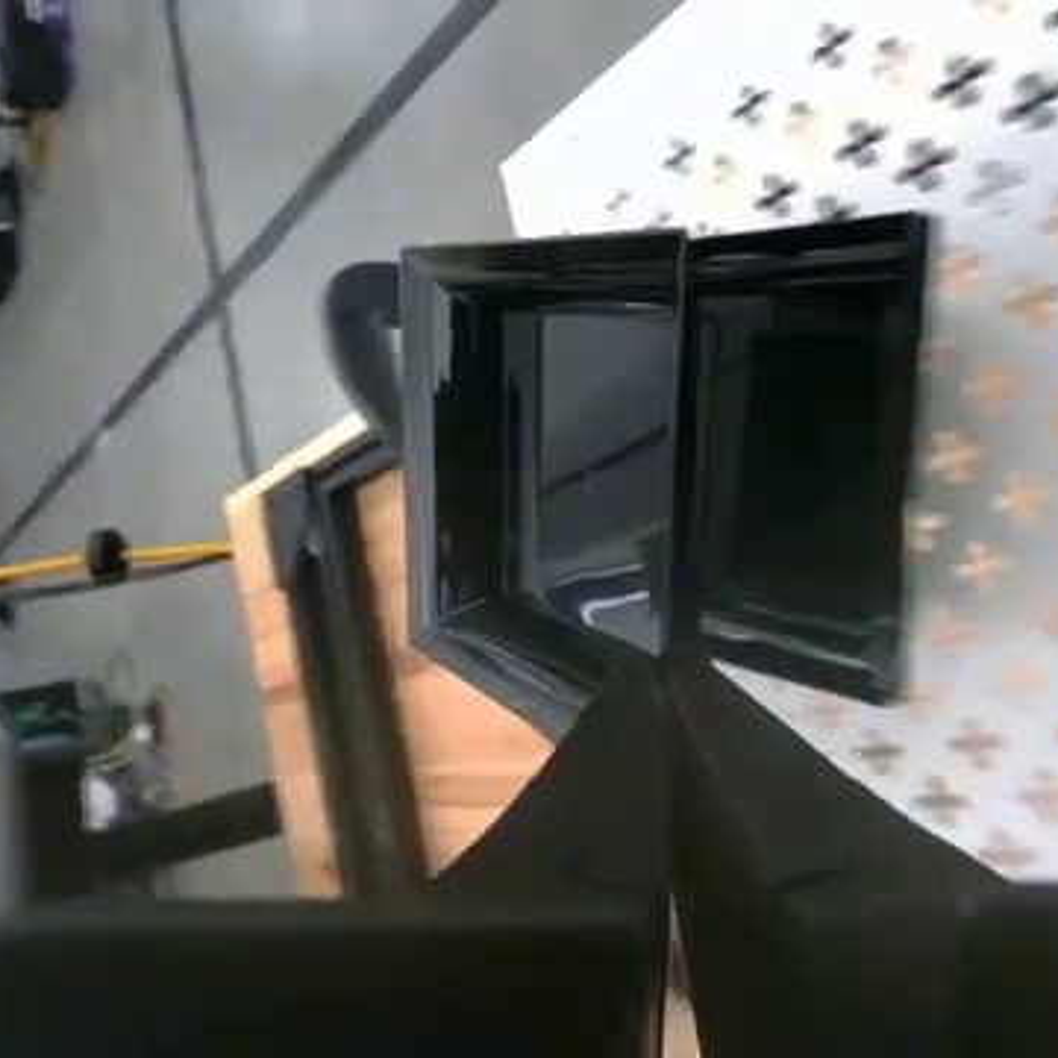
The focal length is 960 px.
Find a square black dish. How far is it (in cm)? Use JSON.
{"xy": [659, 377], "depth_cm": 12.9}
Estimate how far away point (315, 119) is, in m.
2.182
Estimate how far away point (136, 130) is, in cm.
305.8
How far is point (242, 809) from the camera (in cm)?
134.3
